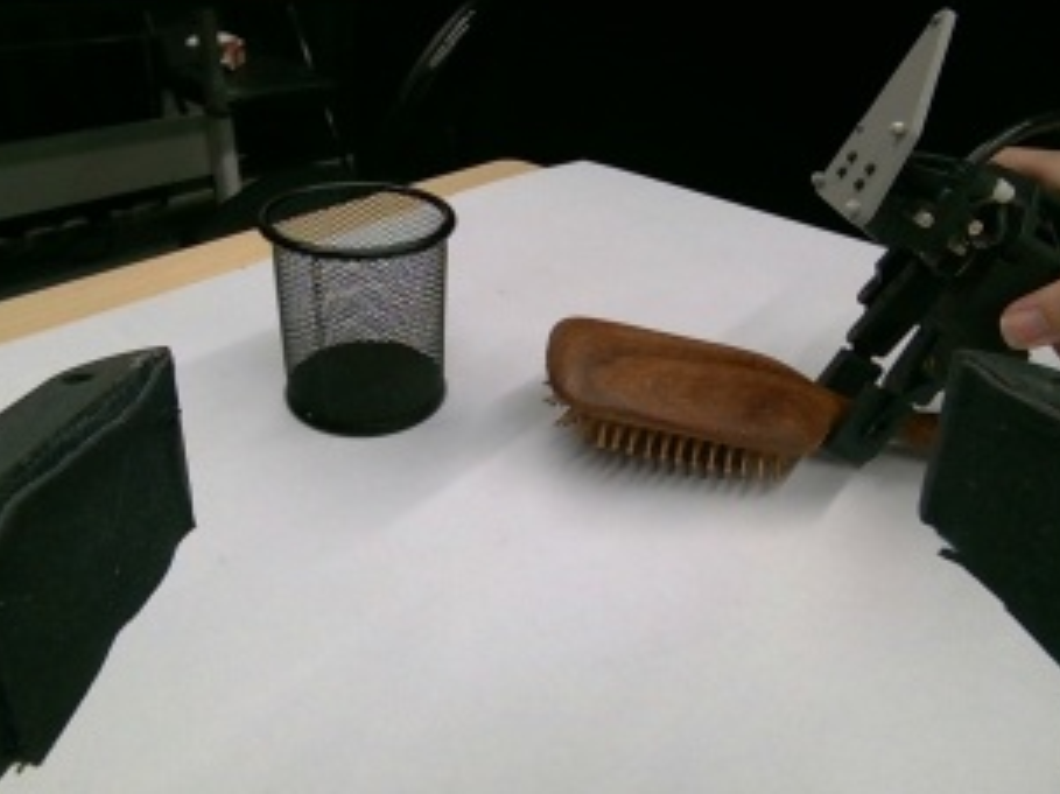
(1) Could you tell me the width of the cup at (376,281), in centimeters?
Solution: 7.3
(2) Tell me if the hairbrush would slide into a 8.4 cm opening without touching the sides.
Solution: Yep.
(3) What's the span of the hairbrush along its longest direction, in centimeters?
Solution: 12.6
(4) Report the longest visible dimension of the cup at (376,281). In centimeters, please.
Solution: 12.8
(5) The hairbrush — depth, in centimeters?
Solution: 34.0
